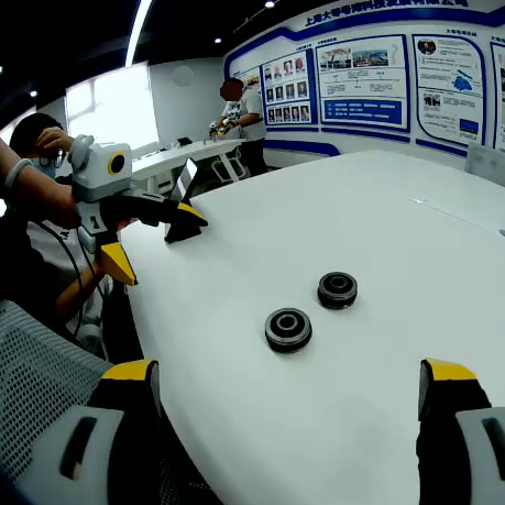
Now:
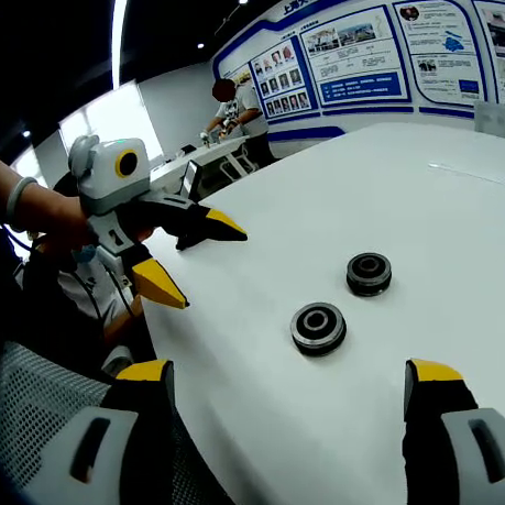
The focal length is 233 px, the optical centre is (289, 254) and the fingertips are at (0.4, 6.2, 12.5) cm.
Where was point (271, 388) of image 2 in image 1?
[242, 375]
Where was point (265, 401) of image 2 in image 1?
[236, 385]
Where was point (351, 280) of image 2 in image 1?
[321, 293]
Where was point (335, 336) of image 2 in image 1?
[302, 337]
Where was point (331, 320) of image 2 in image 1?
[300, 324]
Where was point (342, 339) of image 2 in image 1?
[308, 341]
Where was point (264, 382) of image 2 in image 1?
[236, 369]
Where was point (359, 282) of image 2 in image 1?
[328, 295]
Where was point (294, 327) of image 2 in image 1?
[268, 325]
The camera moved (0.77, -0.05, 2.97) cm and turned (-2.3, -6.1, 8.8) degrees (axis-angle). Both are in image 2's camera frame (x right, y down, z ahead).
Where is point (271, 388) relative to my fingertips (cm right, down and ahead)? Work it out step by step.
Same point in image 1: (242, 375)
Lens distortion: too large to triangulate
Depth by eye ≈ 15.3 cm
Right of the camera ≈ -1.4 cm
Down from the camera ≈ 10.1 cm
From the fingertips = (right, down, depth) − fingertips = (-1.4, 10.1, 15.3) − (0.4, 6.2, 12.5) = (-1.8, 3.9, 2.8) cm
If I closed now, would that point be between the fingertips? no
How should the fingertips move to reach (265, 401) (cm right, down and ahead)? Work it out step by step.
Same point in image 1: (236, 385)
Lens distortion: large, but it has little effect on this depth
With the camera's turn undone = (236, 385) rotated by (2.3, 6.1, -8.8) degrees = (281, 376)
Disparity in y = 376 − 401 = -25 px
Pixels from centre = 376 − 254 = 122 px
Depth = (focal length × move down − pixels from centre × move ahead) ÷ disparity = (233 × (-0.05) − 122 × 2.97) ÷ (-25) = (-11.65 − 362.34) ÷ (-25) = -373.99 ÷ (-25) = 15.0 cm
Right of the camera ≈ -1.8 cm
Down from the camera ≈ 11.1 cm
From the fingertips = (right, down, depth) − fingertips = (-1.8, 11.1, 15.0) − (0.4, 6.2, 12.5) = (-2.2, 4.9, 2.5) cm
If I closed now, would that point be between the fingertips? no
